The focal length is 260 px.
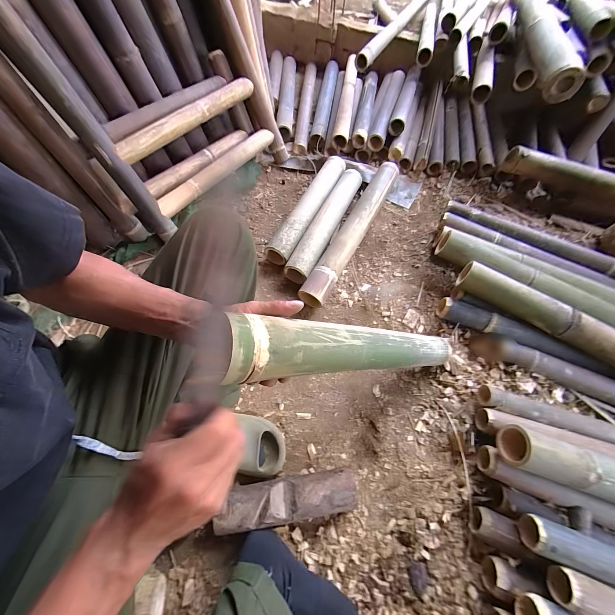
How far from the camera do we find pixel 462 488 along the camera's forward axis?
54.2 centimetres

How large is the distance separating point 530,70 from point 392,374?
1.115 meters

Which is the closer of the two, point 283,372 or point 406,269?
point 283,372

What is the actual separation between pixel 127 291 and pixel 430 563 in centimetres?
68.8

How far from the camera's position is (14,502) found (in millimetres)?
222

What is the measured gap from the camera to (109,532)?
0.665 feet

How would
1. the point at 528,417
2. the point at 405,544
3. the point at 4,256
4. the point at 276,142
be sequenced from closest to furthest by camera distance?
1. the point at 4,256
2. the point at 405,544
3. the point at 528,417
4. the point at 276,142

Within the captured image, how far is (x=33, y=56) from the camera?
50.8cm

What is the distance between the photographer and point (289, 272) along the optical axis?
762mm

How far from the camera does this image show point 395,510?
53.6 centimetres

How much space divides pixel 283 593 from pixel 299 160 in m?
1.166

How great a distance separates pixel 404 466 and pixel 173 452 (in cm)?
54.3

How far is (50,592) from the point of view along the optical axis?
184 mm

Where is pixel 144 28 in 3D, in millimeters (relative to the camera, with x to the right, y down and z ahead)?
(-419, -717, 673)

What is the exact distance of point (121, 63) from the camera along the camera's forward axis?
677mm

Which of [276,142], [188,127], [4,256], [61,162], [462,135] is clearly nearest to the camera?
[4,256]

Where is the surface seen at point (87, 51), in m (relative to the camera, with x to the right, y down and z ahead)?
(-0.520, -0.607, 0.620)

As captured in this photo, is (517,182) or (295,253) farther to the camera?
(517,182)

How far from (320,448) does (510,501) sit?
15.06 inches

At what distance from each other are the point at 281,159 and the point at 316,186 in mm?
264

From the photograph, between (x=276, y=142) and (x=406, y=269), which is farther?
(x=276, y=142)

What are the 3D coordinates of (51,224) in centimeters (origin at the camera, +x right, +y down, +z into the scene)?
(-25.8, -8.4, 26.4)

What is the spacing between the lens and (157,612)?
427 millimetres
